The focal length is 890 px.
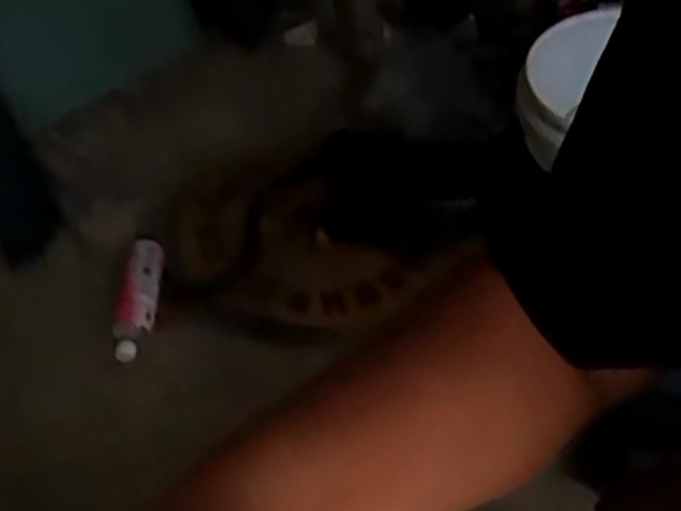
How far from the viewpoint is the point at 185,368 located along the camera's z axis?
1462 millimetres

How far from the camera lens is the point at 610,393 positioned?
17.09 inches

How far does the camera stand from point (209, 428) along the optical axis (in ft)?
4.711

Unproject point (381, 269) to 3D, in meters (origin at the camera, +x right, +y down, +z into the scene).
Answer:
(0.070, 0.024, 1.506)

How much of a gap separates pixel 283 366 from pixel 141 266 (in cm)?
30.6

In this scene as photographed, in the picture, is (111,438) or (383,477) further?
(111,438)

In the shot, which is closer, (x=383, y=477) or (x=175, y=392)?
(x=383, y=477)

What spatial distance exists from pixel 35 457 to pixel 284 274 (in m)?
0.500

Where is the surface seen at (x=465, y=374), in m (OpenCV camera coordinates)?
(0.054, 0.051, 0.382)

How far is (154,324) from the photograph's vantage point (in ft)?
4.930

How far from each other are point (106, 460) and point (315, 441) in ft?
3.977

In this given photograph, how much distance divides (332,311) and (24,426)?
0.528 m

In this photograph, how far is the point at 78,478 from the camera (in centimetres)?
148.0

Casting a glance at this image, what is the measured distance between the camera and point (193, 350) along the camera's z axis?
1481 millimetres

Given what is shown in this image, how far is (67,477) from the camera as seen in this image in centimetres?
148.1

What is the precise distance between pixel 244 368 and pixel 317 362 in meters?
0.124

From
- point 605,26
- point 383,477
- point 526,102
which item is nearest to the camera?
point 383,477

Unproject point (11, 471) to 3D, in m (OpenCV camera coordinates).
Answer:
(-0.533, 0.350, 1.467)

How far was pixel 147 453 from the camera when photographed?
1.428 m

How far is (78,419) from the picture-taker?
146.1cm

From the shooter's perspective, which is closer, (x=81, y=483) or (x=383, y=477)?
(x=383, y=477)

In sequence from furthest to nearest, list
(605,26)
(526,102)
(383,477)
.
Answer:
(605,26), (526,102), (383,477)

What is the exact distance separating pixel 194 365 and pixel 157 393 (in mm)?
74
